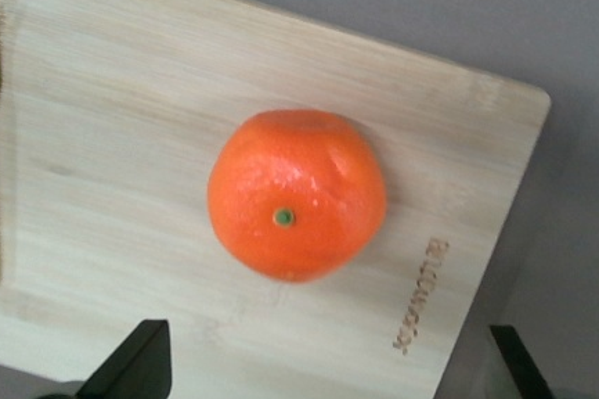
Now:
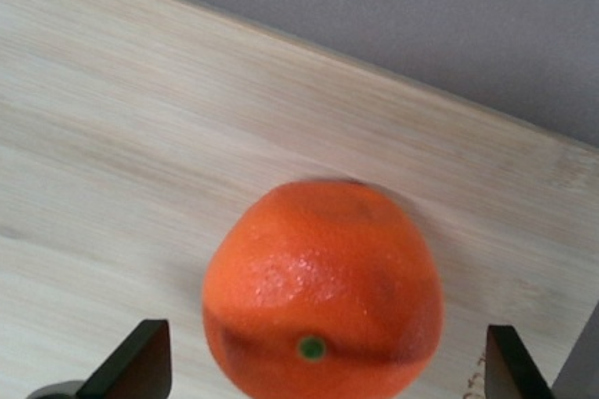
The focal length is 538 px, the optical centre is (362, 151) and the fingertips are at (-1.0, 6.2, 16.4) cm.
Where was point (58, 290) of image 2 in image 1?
[100, 214]
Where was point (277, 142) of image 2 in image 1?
[258, 85]
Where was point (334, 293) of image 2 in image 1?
[297, 178]
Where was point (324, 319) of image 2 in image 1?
[291, 196]
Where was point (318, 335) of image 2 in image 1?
[288, 207]
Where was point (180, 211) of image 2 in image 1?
[188, 144]
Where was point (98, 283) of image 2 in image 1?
[130, 206]
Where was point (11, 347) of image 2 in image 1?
[66, 262]
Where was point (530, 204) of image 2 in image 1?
[453, 122]
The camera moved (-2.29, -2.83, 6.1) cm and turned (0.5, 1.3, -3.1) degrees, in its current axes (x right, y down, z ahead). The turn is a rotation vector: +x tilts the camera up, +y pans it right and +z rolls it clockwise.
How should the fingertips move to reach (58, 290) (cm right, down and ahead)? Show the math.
Same point in image 1: (100, 214)
Lens distortion: small
With the camera's turn undone = (100, 214) rotated by (-0.5, -1.3, 3.1) degrees = (81, 205)
Shift in y = 205 - 290 = -85 px
Pixels from centre = 205 - 151 = 54 px
Depth = (focal length * move down - pixels from centre * move ahead) / shift = (538 * (-2.83) - 54 * 6.1) / (-85) = (-1522.54 - 329.4) / (-85) = -1851.94 / (-85) = 21.8 cm
Right of the camera ≈ -12.5 cm
Down from the camera ≈ 5.7 cm
Offset = (right, down, depth) - fingertips = (-12.5, 5.7, 21.8) - (-1.0, 6.2, 16.4) = (-11.5, -0.5, 5.4) cm
Would closing now pinch that exact spot? no
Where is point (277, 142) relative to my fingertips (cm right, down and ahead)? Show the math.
Same point in image 1: (258, 85)
Lens distortion: small
With the camera's turn undone = (258, 85) rotated by (-0.5, -1.3, 3.1) degrees = (249, 84)
Shift in y = 84 - 142 = -58 px
Pixels from centre = 84 - 151 = -67 px
Depth = (focal length * move down - pixels from centre * move ahead) / shift = (538 * (-2.83) - (-67) * 6.1) / (-58) = (-1522.54 - (-408.7)) / (-58) = -1113.84 / (-58) = 19.2 cm
Right of the camera = (x - centre x) * depth / focal length = (277 - 362) * 19.2 / 538 = -3.0 cm
Down from the camera = (y - centre y) * depth / focal length = (142 - 151) * 19.2 / 538 = -0.3 cm
Offset = (right, down, depth) - fingertips = (-3.0, -0.3, 19.2) - (-1.0, 6.2, 16.4) = (-2.0, -6.5, 2.8) cm
Would closing now pinch that exact spot? no
